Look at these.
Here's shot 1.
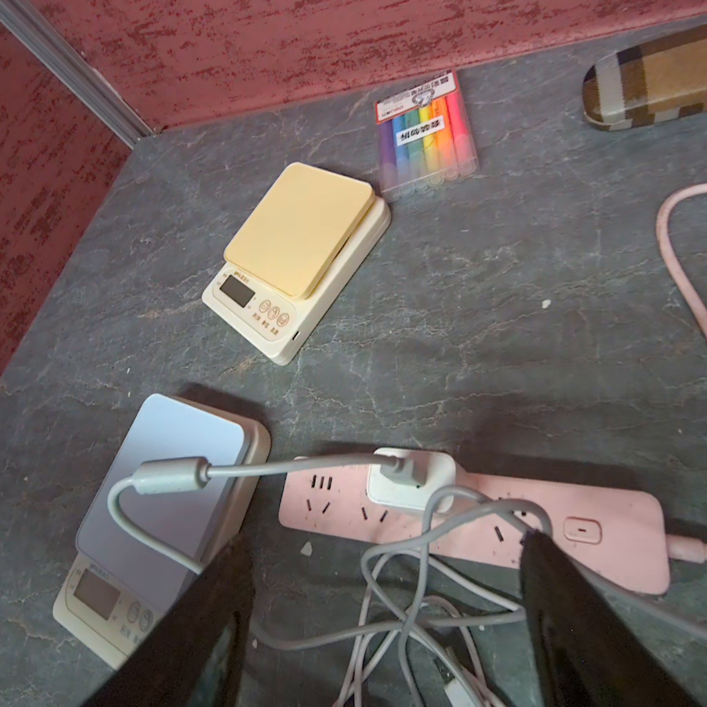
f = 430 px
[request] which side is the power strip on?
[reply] right
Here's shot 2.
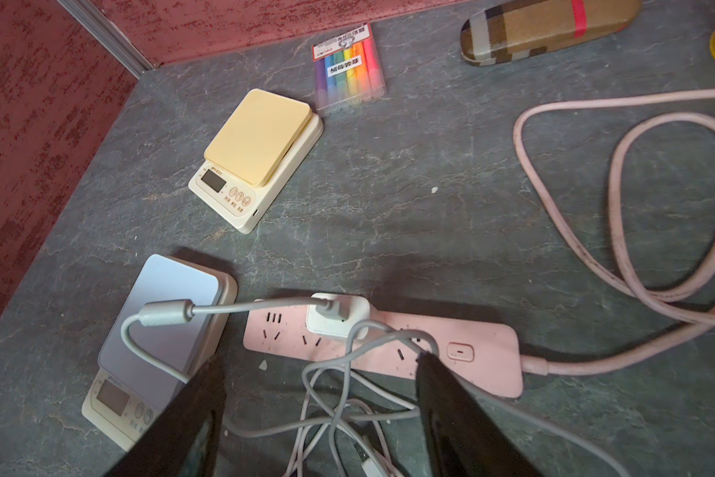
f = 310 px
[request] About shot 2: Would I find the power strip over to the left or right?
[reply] right
